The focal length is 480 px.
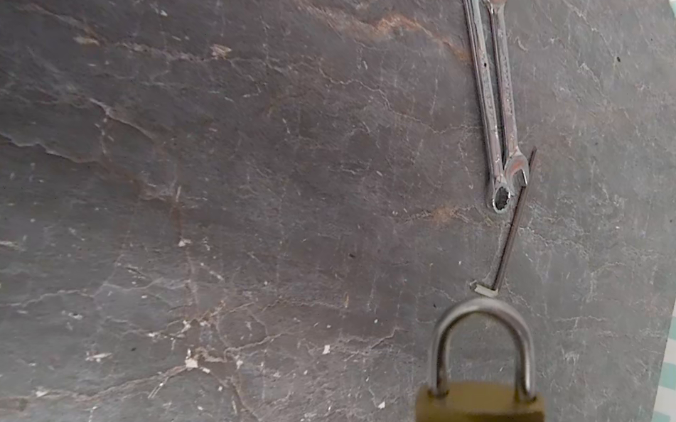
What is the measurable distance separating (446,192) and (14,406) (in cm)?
21.5

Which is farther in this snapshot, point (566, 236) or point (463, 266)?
point (566, 236)

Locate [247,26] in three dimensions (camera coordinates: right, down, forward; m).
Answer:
(-0.037, -0.079, 0.234)

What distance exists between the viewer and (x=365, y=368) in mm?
277

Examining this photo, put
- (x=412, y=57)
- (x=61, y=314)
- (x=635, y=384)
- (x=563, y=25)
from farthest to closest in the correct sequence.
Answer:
(x=635, y=384), (x=563, y=25), (x=412, y=57), (x=61, y=314)

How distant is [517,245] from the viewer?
13.54 inches

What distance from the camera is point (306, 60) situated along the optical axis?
249 millimetres

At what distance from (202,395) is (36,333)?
0.211 feet

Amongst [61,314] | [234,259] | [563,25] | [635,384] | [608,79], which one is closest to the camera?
[61,314]

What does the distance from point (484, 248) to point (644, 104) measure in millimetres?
294

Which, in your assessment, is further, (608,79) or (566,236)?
(608,79)

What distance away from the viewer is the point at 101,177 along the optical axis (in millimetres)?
210

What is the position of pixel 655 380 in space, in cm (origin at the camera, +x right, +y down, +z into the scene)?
(37.3, 19.2, 49.5)

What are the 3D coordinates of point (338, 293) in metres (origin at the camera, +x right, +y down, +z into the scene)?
(0.003, 0.041, 0.266)

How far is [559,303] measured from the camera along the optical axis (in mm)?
379

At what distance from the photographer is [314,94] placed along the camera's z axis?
0.25 meters

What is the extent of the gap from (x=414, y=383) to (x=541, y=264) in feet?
0.48

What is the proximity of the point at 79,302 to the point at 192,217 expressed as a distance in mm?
47

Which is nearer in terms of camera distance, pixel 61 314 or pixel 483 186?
pixel 61 314

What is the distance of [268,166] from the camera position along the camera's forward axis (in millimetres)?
242

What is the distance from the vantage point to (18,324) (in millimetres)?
202

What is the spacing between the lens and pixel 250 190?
0.24 meters

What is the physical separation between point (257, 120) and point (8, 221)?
0.304ft
